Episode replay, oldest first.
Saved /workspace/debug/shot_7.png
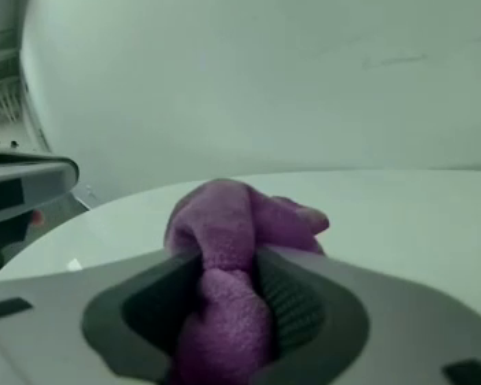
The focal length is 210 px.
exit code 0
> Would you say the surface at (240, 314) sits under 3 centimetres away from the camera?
no
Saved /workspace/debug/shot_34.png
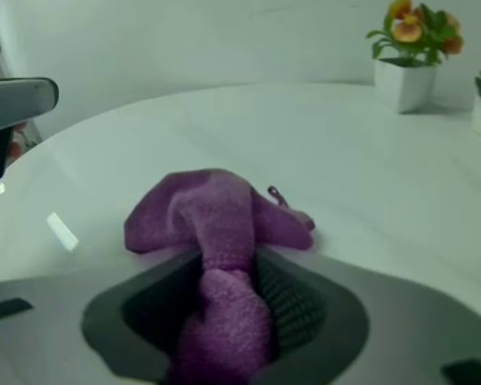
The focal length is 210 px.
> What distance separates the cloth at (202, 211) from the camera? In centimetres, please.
11.0 centimetres
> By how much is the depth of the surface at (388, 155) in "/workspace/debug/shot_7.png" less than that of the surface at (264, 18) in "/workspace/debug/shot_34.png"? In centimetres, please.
5.5 centimetres
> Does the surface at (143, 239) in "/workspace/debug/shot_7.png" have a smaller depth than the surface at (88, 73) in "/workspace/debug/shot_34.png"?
yes
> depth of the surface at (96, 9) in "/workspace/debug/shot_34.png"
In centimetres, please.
45.9 centimetres
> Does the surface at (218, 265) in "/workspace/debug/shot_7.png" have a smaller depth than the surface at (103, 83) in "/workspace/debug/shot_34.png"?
yes
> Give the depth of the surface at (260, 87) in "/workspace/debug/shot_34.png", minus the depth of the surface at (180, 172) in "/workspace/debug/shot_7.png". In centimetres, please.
-16.4 centimetres
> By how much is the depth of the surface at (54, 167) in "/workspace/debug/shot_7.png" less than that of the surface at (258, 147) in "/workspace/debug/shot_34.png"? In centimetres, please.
12.8 centimetres
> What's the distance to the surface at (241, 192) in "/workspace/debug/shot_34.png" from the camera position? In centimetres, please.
12.0 centimetres
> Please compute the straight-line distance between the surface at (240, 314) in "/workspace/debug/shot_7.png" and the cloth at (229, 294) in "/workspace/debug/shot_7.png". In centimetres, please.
0.9 centimetres
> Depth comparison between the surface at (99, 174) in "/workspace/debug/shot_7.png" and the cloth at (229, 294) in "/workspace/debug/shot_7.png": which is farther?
the surface at (99, 174) in "/workspace/debug/shot_7.png"
